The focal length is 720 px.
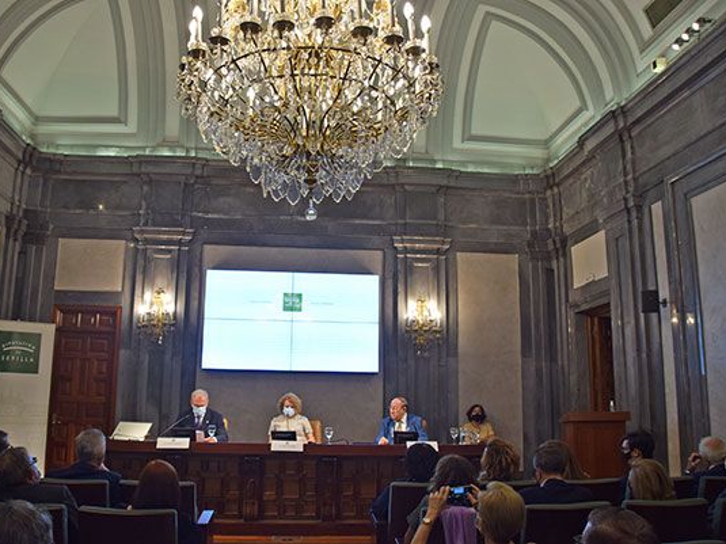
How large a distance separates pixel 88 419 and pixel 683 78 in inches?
272

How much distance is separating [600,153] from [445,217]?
199cm

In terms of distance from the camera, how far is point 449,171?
885 centimetres

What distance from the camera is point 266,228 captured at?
28.2 ft

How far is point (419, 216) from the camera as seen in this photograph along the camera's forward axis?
880 cm

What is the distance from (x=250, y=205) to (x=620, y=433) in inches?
188

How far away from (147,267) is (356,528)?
3.99 m

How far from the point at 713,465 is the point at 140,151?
692 centimetres

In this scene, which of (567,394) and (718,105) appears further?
(567,394)

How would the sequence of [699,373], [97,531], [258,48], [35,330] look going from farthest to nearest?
[35,330] > [699,373] > [258,48] > [97,531]

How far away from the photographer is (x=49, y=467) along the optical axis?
7.97 metres

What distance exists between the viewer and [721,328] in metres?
5.72

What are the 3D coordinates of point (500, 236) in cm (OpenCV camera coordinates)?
(169, -44, 901)

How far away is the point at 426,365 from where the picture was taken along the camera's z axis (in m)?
8.43

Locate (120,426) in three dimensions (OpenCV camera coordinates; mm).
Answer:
(-2233, 1422, 6610)

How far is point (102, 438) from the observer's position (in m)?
3.99

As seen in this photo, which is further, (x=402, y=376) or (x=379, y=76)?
(x=402, y=376)

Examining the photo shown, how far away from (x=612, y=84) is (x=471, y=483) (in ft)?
18.9

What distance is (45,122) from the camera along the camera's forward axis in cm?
858

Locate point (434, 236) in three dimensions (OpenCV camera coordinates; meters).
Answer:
(0.86, -0.42, 8.73)

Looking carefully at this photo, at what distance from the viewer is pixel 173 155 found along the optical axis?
337 inches

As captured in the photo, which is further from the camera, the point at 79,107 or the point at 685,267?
the point at 79,107

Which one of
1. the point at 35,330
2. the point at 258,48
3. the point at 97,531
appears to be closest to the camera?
the point at 97,531
